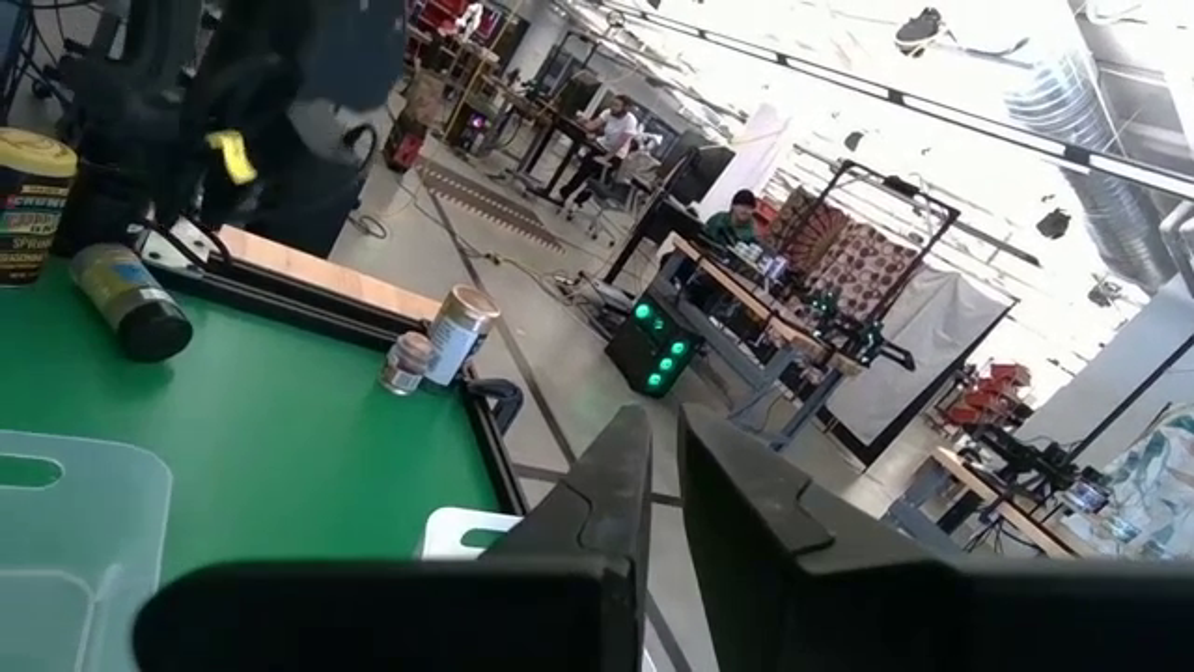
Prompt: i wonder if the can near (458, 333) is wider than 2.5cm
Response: Yes

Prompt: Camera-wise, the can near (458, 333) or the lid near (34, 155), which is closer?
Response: The lid

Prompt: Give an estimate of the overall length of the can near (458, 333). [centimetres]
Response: Approx. 11cm

